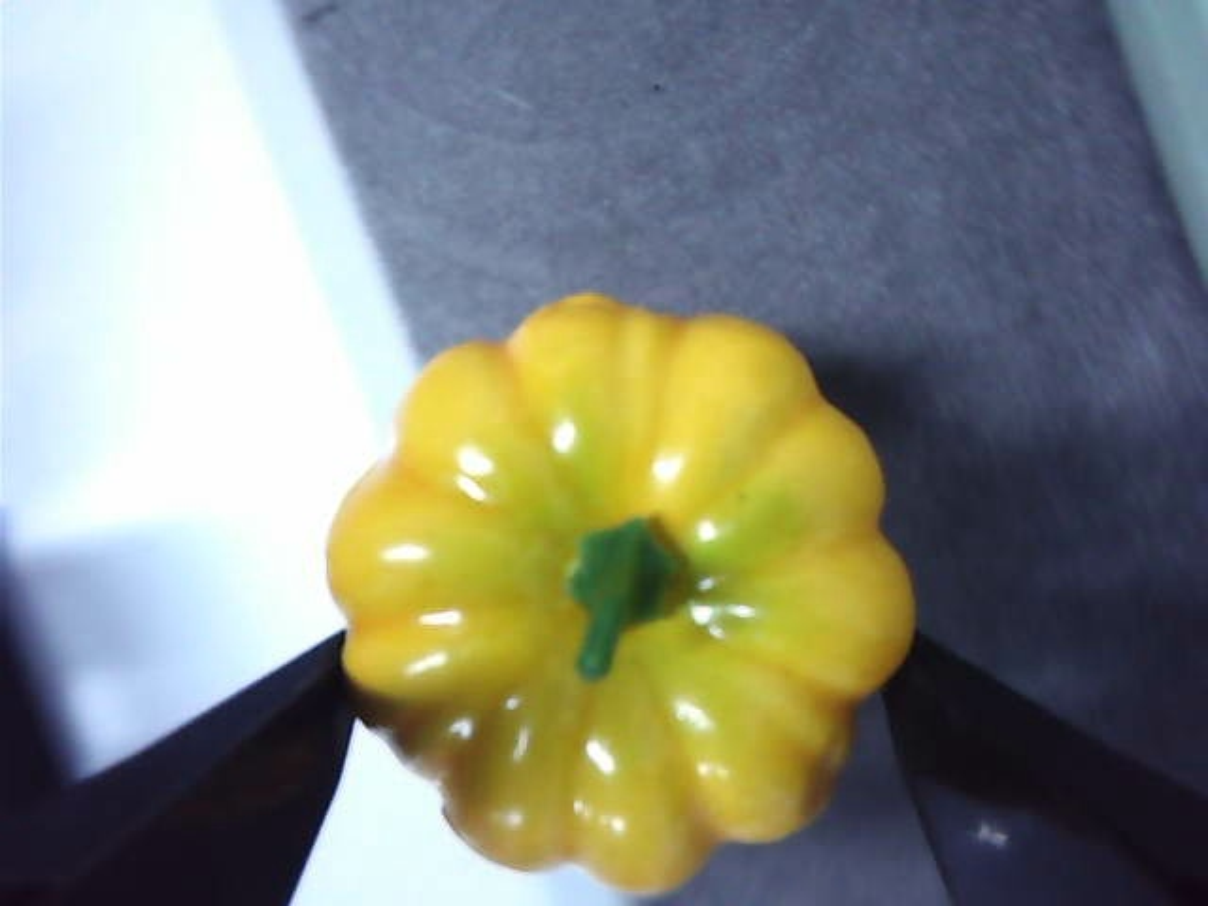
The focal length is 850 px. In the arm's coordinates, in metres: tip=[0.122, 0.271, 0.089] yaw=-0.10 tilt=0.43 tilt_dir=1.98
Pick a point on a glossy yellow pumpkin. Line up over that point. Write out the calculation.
Glossy yellow pumpkin: at (620, 589)
Spot straight below the gripper: (625, 654)
Offset right in the image ≈ 0.006 m
Offset up in the image ≈ 0.015 m
Image right, in the arm's axes = (cos(yaw), sin(yaw)) = (cos(-0.10), sin(-0.10)) = (0.995, -0.100)
Image up, in the arm's axes = (-sin(yaw), cos(yaw)) = (0.100, 0.995)
Move = offset right × image right + offset up × image up = 0.006 × (0.995, -0.100) + 0.015 × (0.100, 0.995) = (0.007, 0.014) m
New position = tip + move = (0.122, 0.271) + (0.007, 0.014) = (0.129, 0.285) m
Distance to move = √(0.007² + 0.014²) = 0.016 m
Already lined up (within 0.02 m)? 0.016 < 0.02, so yes
